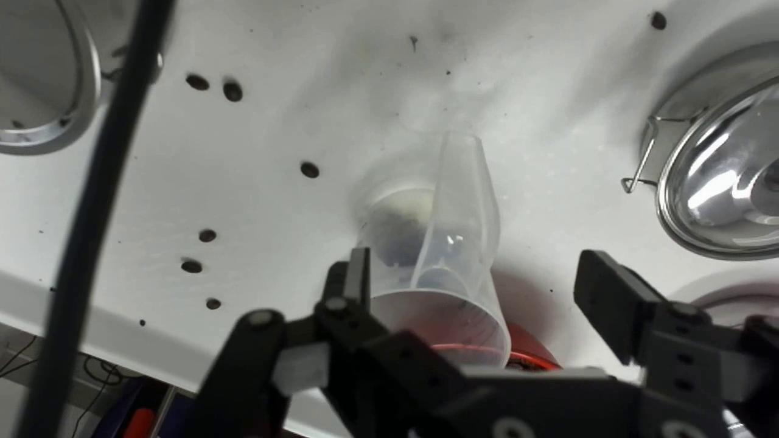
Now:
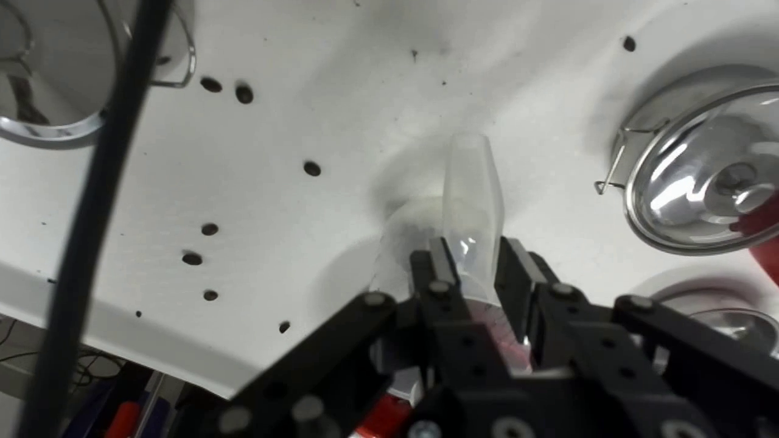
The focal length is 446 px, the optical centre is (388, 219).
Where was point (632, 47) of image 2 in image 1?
[661, 25]
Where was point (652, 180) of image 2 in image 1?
[689, 175]
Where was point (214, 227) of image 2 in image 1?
[212, 234]
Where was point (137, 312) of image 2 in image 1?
[141, 321]
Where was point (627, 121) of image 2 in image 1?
[658, 110]
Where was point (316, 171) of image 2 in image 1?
[314, 173]
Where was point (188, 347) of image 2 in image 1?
[194, 356]
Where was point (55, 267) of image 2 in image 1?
[55, 276]
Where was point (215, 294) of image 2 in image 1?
[218, 303]
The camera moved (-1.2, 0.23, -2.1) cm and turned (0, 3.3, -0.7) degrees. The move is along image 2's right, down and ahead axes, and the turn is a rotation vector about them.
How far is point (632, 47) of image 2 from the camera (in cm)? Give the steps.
In image 1: (661, 25)
Lens distortion: small
Without the rotation = (661, 25) rotated by (0, -3.3, 0.7) degrees = (629, 34)
Shift in y = 34 - 47 = -13 px
Pixels from centre = 34 - 219 = -185 px
Depth = (focal length * move down - pixels from centre * move ahead) / shift = (446 * 0.23 - (-185) * (-2.1)) / (-13) = (102.58 - 388.5) / (-13) = -285.92 / (-13) = 22.0 cm
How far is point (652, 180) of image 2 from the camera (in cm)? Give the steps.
In image 1: (689, 175)
Lens distortion: small
Without the rotation = (689, 175) rotated by (0, -3.3, 0.7) degrees = (653, 180)
Shift in x = 653 - 652 = 1 px, too small to triangulate
Depth: about 22.2 cm
